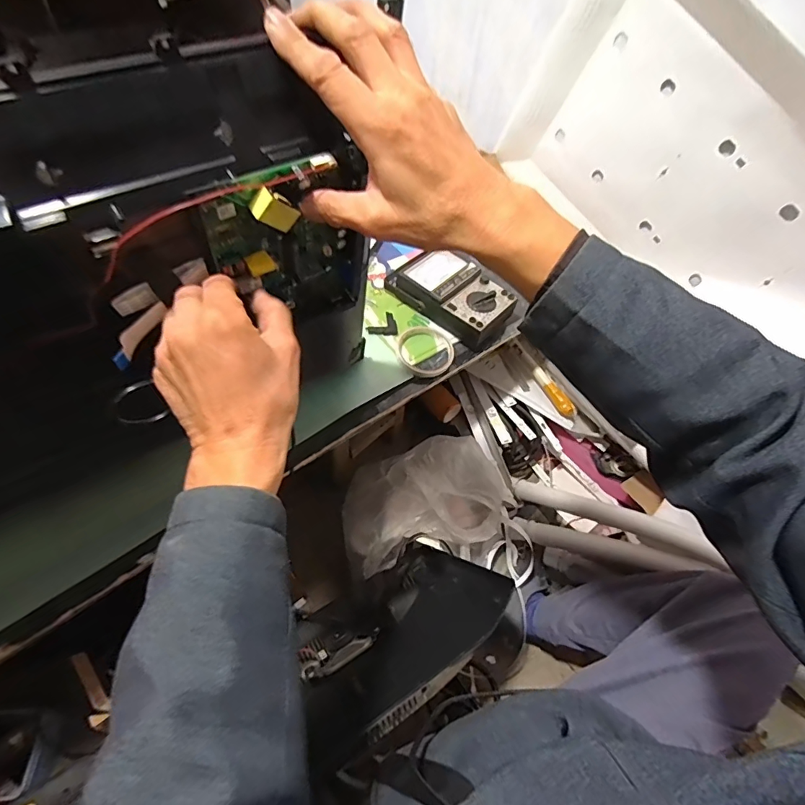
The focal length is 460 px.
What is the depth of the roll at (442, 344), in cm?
67.4
